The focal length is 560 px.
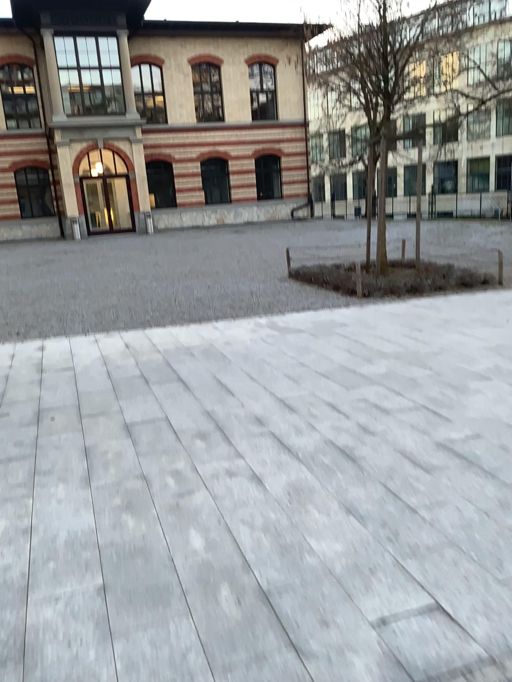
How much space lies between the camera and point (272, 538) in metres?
2.61

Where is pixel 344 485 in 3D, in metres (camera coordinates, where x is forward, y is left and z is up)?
(3.09, -0.49, -0.83)

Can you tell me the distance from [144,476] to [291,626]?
143 cm

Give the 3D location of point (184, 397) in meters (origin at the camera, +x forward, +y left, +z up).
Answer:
(4.59, 0.58, -0.52)

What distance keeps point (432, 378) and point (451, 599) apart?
277 centimetres

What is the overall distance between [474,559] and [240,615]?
1.04 meters

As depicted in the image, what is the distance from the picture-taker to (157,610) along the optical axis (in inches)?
85.7

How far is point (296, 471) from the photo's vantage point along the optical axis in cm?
326

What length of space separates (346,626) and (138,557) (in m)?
0.96

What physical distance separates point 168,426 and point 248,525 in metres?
1.43

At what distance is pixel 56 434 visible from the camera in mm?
3939

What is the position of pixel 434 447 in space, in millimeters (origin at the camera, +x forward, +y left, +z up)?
(3506, -1116, -709)

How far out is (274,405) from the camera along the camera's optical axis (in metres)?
4.35

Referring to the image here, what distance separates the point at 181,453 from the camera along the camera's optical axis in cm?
356

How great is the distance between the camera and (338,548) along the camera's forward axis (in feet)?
8.24

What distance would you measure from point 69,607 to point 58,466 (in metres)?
1.36

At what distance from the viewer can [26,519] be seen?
286 centimetres

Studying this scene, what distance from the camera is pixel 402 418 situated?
3.98 m
